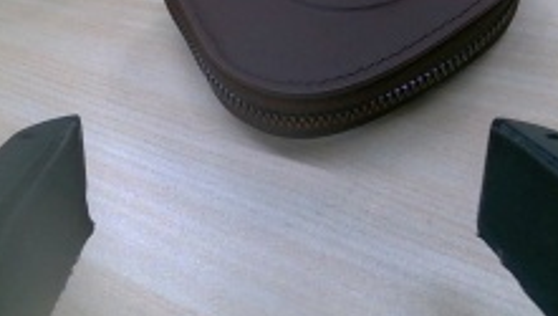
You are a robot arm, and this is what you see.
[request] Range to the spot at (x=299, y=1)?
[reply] About 6.1 inches.
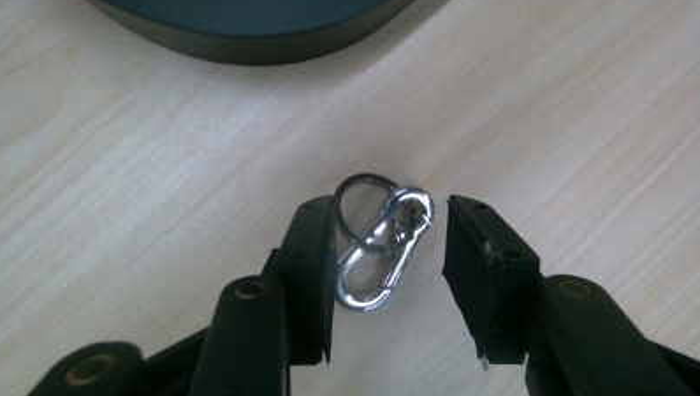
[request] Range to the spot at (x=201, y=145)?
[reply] About 5.0 inches.
